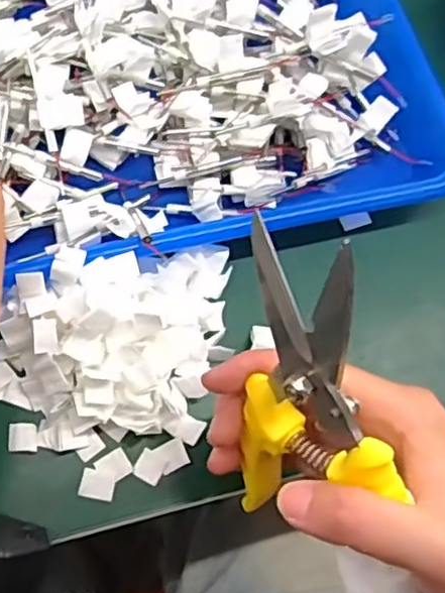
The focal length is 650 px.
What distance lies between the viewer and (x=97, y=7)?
38.1 cm

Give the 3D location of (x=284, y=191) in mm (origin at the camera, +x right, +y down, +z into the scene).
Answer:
(31, -60, 382)

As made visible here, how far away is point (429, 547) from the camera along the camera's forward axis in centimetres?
21.8

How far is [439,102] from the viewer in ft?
1.321

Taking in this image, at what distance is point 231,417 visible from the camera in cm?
27.5

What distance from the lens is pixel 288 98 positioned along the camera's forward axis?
369 millimetres

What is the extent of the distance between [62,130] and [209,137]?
0.272 feet

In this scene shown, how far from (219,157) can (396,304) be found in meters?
0.128

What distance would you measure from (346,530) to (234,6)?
0.984 ft

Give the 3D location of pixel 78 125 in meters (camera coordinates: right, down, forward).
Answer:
(-0.081, -0.095, 0.352)

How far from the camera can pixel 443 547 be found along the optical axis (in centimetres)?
21.8

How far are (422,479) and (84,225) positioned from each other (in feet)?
0.663

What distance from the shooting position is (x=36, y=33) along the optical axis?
362 millimetres

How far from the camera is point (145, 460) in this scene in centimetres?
32.2

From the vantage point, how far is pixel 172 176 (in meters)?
0.364

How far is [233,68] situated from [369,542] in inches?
10.28

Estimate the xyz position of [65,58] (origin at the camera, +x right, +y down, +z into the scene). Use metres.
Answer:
(-0.091, -0.136, 0.362)
